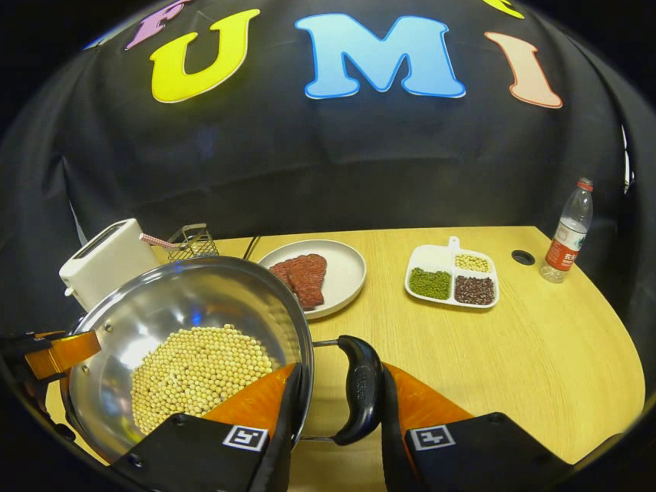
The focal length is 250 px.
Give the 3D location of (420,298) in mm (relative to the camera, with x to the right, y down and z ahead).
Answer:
(150, 95, 369)

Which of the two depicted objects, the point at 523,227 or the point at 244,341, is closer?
the point at 244,341

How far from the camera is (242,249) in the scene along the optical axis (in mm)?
578

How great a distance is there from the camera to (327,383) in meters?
0.26

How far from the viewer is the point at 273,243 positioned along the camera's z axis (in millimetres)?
588

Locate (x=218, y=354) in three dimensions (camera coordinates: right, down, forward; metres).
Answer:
(-0.109, 0.119, 0.203)

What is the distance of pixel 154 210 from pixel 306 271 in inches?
21.35

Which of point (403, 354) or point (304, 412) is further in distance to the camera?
point (403, 354)

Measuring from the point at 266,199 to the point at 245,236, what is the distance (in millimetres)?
147

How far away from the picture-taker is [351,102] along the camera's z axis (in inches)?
17.83

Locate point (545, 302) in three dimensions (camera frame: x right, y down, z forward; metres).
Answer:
(0.380, 0.103, 0.294)

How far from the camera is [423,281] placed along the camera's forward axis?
15.35 inches

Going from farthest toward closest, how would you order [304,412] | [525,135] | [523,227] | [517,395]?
[523,227]
[525,135]
[517,395]
[304,412]

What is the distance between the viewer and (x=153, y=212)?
0.61 m

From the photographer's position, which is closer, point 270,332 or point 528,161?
point 270,332

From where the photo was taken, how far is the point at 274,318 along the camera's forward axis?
0.667 feet

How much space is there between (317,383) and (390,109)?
1.917 ft

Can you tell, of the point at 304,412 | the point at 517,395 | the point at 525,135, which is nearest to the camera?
the point at 304,412

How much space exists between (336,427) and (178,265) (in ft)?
0.90

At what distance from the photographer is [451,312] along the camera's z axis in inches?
13.07

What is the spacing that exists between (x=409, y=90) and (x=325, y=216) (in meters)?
0.40

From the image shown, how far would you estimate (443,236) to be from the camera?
0.54 m

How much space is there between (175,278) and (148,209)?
533 millimetres
